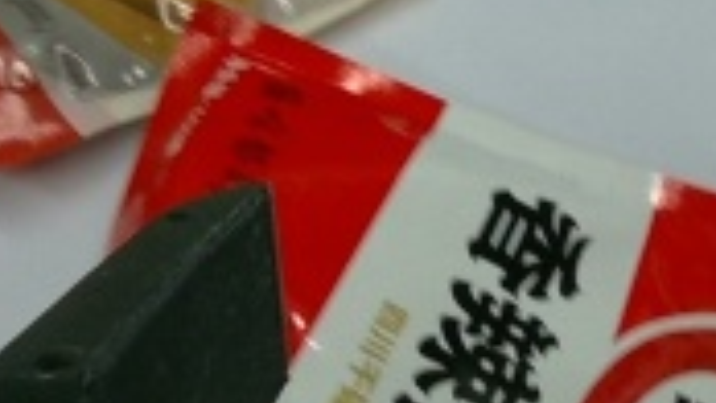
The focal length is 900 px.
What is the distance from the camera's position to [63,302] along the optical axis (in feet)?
0.260

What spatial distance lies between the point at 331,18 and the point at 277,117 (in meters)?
0.050

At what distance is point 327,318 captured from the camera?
183 millimetres

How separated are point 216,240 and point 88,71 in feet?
0.506

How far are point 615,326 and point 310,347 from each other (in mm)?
66

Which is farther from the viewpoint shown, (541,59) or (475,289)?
(541,59)

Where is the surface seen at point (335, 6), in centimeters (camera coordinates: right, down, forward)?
(-0.5, -5.4, 25.3)

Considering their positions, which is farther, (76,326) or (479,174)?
(479,174)

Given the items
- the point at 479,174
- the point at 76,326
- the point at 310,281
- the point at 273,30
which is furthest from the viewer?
the point at 273,30

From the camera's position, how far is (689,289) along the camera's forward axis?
19.6 cm

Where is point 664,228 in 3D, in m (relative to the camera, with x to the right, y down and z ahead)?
(0.073, 0.007, 0.206)

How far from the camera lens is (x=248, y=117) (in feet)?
0.686

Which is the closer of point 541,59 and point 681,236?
point 681,236

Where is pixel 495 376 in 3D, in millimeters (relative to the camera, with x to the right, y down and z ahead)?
(29, 36, 184)

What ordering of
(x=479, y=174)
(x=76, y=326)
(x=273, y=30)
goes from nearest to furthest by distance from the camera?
(x=76, y=326), (x=479, y=174), (x=273, y=30)

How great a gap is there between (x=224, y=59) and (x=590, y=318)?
10.8 centimetres

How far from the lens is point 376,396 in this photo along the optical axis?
178 millimetres

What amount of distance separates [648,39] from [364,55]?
0.081 meters

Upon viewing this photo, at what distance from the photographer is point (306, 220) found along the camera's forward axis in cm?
19.2

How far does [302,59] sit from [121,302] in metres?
0.159

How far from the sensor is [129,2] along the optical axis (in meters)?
0.237

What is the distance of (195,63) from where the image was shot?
0.752 feet

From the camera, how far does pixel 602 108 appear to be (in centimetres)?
23.2
